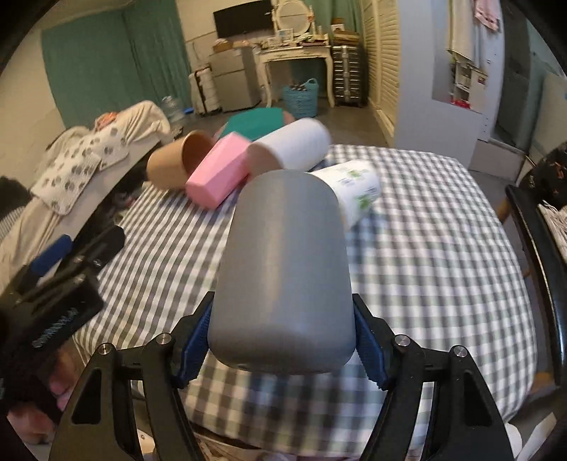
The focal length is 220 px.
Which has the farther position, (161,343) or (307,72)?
(307,72)

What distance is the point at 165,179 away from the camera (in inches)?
10.94

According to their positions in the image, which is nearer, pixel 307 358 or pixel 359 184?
pixel 307 358

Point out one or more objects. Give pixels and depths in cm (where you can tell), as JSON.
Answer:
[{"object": "checked tablecloth", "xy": [443, 248], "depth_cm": 18.2}, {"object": "grey cup", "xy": [284, 269], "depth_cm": 9.0}, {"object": "dark chair", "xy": [542, 227]}, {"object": "white printed cup", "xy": [354, 191], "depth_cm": 17.5}]

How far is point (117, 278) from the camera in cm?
21.7

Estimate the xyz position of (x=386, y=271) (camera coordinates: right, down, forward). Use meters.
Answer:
(0.092, 0.029, 0.179)

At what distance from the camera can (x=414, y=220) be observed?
0.694ft

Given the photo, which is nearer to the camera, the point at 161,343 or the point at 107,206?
the point at 161,343

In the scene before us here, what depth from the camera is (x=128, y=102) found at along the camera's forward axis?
2.115m

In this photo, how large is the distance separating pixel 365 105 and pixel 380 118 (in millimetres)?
655

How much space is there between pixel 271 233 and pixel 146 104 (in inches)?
66.97

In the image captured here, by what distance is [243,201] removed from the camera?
4.96 inches

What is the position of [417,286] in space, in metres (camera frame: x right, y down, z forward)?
(0.118, 0.042, 0.163)

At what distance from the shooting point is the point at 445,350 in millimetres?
122

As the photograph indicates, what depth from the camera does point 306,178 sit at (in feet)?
0.423

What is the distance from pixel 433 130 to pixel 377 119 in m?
0.750

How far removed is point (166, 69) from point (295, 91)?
2.319 metres

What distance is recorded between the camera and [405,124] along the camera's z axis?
100.7cm
